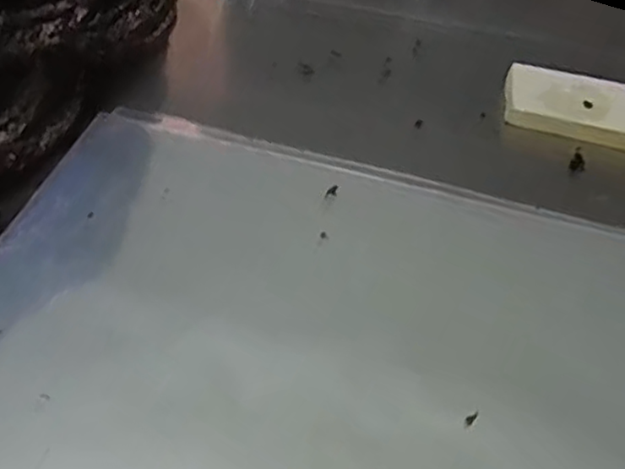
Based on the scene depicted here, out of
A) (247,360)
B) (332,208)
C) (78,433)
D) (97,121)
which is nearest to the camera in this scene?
(78,433)

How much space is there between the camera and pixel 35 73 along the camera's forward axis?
1.952ft

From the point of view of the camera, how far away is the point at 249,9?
3.588ft

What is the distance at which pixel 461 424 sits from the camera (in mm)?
476

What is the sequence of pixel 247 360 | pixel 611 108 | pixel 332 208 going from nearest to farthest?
pixel 247 360 < pixel 332 208 < pixel 611 108

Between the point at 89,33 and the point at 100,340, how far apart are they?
36.3 centimetres

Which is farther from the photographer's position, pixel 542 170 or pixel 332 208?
pixel 542 170

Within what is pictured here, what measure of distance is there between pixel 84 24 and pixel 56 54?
5.9 cm

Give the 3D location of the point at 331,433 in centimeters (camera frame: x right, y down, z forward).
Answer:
(1.1, 13.4, 46.2)

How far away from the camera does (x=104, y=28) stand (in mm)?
688

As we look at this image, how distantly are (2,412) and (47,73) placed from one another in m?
0.337

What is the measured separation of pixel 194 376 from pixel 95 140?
0.313 m

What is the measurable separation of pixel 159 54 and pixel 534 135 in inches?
17.56

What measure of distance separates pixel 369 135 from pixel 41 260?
38.3 centimetres

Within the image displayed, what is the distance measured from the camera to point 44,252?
676 mm

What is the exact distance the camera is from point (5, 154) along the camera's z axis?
587mm

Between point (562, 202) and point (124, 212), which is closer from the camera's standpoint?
point (562, 202)

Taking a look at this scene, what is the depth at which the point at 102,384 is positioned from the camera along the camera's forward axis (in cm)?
45.8

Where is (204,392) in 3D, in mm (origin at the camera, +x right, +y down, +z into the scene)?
(-77, 111, 469)

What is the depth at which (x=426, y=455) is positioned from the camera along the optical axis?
0.460m

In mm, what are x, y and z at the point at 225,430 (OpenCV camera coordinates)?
(-60, 132, 452)

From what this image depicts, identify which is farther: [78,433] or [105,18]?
[105,18]

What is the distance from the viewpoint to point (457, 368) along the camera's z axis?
50.6 cm
